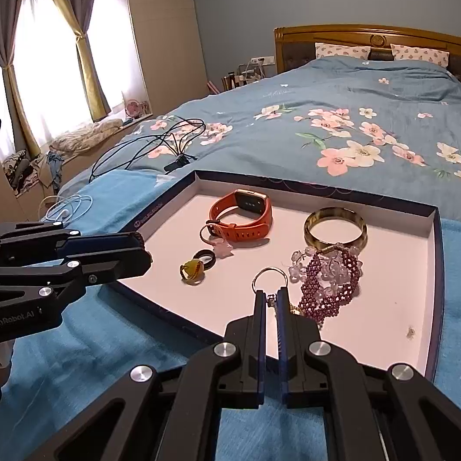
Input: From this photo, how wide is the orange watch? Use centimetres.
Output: I'd estimate 7.0 cm.
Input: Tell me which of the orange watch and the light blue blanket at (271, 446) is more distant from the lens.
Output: The orange watch is further away.
